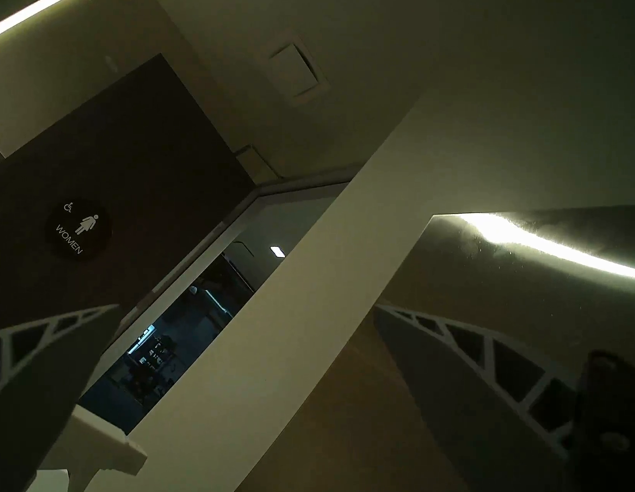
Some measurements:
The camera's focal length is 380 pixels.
- distance camera to point [248, 21] (meters): 1.67
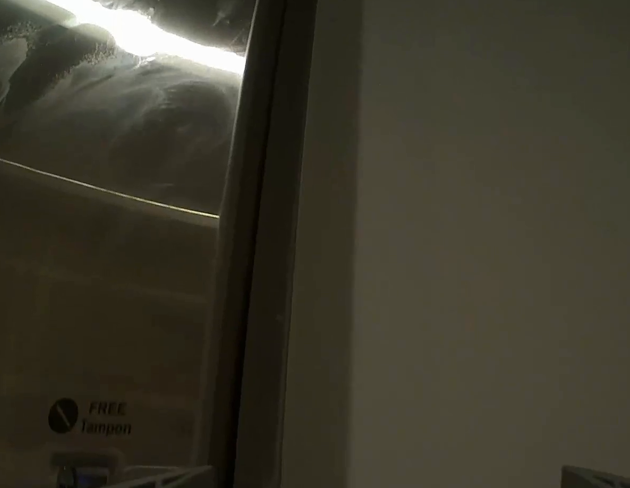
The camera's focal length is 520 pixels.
- distance camera to point [624, 31] (meters): 0.34
